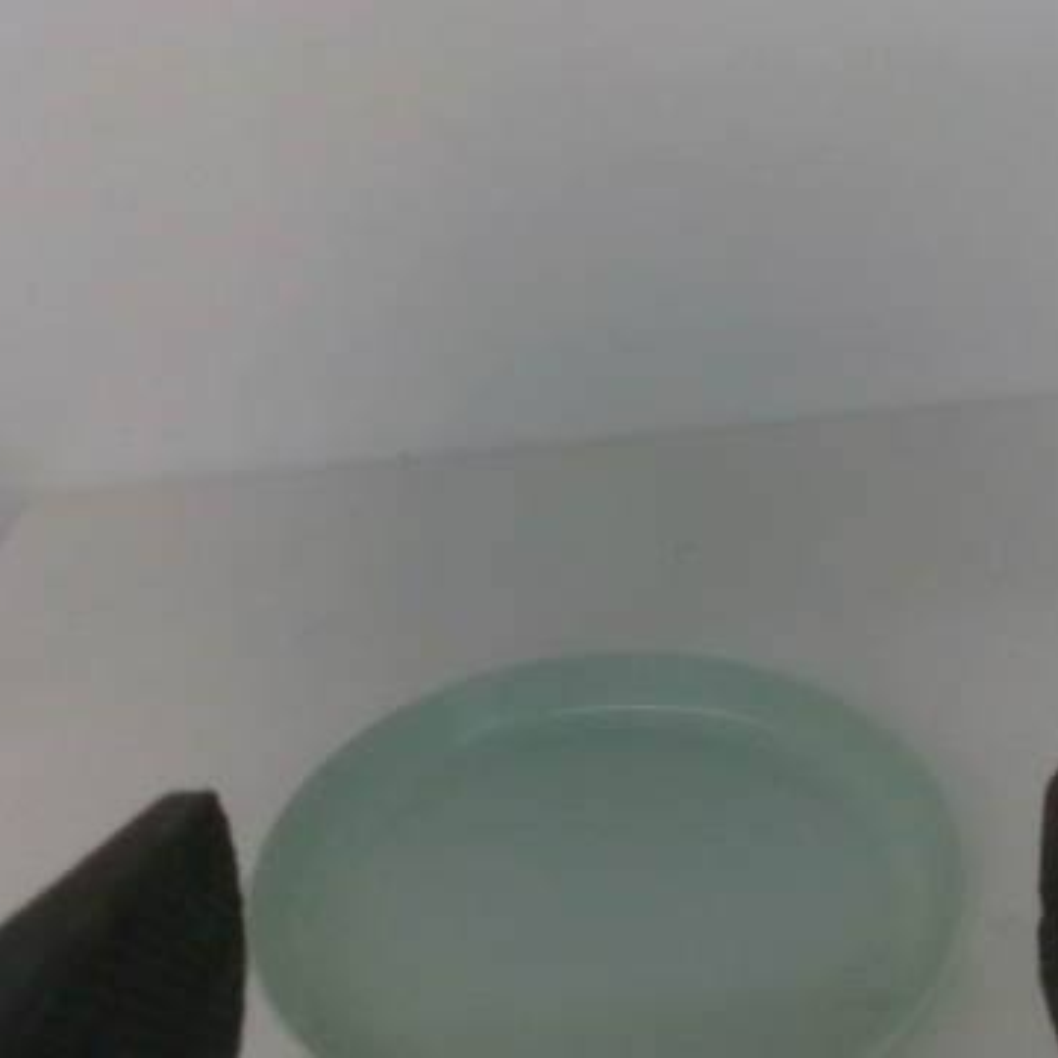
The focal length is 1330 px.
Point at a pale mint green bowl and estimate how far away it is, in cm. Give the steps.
Location: (612, 862)
Opposite edges: (263, 856), (959, 856)
Size in the image = 959 - 263 = 696 px
Real size ≈ 18.6 cm
Distance = focal length · real size / size in the image = 1330 · 18.6 / 696 = 35.5 cm
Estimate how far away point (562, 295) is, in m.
0.63
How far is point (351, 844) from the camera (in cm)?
38.5
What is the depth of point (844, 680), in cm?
45.7
